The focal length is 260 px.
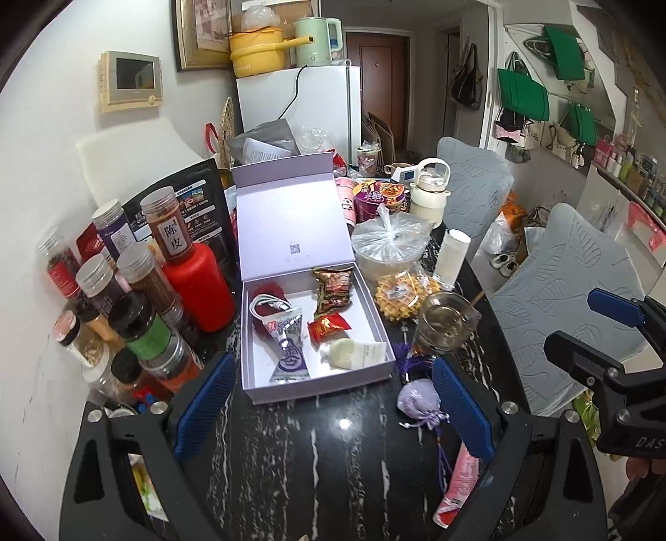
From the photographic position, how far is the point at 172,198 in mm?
312

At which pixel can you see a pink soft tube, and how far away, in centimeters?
(458,483), 23.5 centimeters

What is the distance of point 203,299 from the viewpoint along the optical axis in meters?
0.40

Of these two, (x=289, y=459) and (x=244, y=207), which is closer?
(x=289, y=459)

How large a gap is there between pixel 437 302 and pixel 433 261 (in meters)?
0.24

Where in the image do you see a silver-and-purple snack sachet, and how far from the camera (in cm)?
(287,350), 36.8 cm

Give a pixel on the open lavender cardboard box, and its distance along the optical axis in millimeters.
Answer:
(316, 387), 350 millimeters

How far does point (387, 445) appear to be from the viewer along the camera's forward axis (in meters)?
0.30

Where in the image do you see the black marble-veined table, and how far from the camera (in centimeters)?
(316, 458), 29.6 centimeters

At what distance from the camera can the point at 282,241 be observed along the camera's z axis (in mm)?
494

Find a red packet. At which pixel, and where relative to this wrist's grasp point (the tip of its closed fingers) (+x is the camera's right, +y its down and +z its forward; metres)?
[327, 327], offset (-0.007, 0.041, 0.287)

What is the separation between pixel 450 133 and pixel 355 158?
224.4cm

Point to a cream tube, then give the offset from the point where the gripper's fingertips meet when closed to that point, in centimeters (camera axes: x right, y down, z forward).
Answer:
[354,354], offset (3.6, 7.8, 25.4)

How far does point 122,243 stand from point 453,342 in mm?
527

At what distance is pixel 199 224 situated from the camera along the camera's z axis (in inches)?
17.21

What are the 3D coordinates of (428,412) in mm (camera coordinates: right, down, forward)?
(138, 185, 311)

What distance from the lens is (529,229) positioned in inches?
56.79

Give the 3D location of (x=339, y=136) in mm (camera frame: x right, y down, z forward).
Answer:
(36, -626, 974)

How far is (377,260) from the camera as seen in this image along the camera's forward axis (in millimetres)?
456

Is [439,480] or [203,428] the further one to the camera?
[439,480]

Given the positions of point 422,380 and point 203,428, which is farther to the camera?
point 422,380

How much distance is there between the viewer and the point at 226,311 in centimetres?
45.8

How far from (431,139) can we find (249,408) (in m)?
3.57
